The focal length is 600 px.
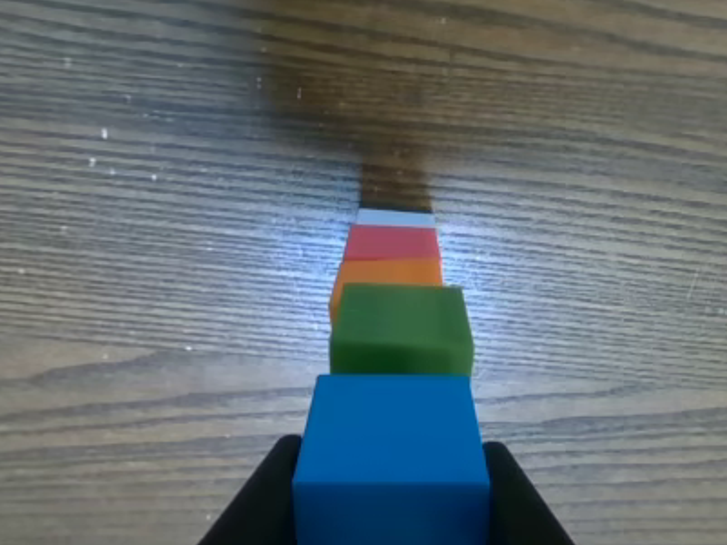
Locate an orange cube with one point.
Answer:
[390, 276]

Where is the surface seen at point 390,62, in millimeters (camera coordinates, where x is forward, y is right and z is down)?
(187, 9, -65)

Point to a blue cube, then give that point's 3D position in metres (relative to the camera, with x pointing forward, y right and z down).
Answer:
(392, 486), at (0.074, 0.004, 0.027)

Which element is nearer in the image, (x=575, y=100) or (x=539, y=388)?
(x=575, y=100)

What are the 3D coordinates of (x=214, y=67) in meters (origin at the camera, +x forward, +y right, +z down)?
(0.191, -0.046, -0.064)

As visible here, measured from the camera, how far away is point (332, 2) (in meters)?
0.18

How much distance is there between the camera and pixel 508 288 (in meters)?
0.21

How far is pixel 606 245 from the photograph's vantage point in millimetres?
204

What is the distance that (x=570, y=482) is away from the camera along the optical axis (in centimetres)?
24.1

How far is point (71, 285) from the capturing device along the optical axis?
220 millimetres

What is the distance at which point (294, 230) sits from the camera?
20.8 cm

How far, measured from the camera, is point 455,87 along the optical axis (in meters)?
0.19

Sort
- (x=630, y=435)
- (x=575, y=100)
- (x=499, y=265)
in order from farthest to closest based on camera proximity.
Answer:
(x=630, y=435), (x=499, y=265), (x=575, y=100)

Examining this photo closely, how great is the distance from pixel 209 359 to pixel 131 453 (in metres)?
0.06

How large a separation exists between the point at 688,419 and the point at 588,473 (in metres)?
0.04

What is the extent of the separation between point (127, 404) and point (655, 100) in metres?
0.22

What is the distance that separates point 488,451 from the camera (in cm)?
8.4

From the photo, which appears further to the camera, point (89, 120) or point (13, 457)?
point (13, 457)

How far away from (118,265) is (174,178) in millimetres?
40

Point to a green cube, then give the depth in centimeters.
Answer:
(401,330), 11.1 centimeters
